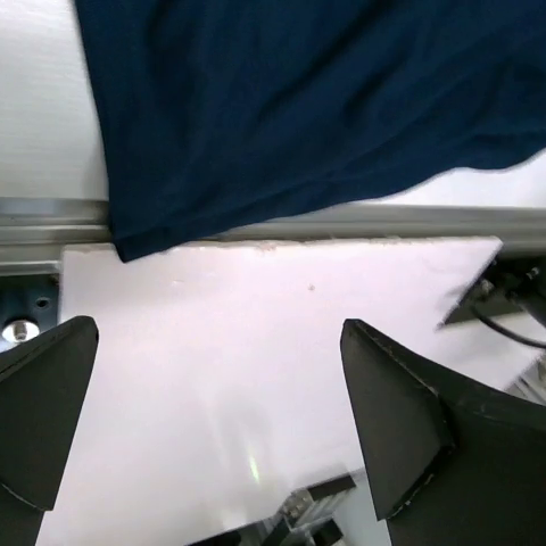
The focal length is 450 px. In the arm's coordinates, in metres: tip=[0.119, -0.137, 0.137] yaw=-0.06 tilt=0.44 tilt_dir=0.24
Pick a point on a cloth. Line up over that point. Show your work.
Cloth: pixel (247, 110)
Where the gripper would land: (127, 161)
Error right in the image ≈ 0.068 m
Error up in the image ≈ 0.014 m
Image right, in the arm's axes = (cos(yaw), sin(yaw)) = (cos(-0.06), sin(-0.06)) = (0.998, -0.060)
Image up, in the arm's axes = (-sin(yaw), cos(yaw)) = (0.060, 0.998)
Move = error right × image right + error up × image up = 0.068 × (0.998, -0.060) + 0.014 × (0.060, 0.998) = (0.069, 0.010) m
New position = tip + move = (0.119, -0.137) + (0.069, 0.010) = (0.188, -0.127) m
Distance to move = √(0.069² + 0.010²) = 0.070 m
Already lined up (within 0.02 m)? 0.070 ≥ 0.02, so no
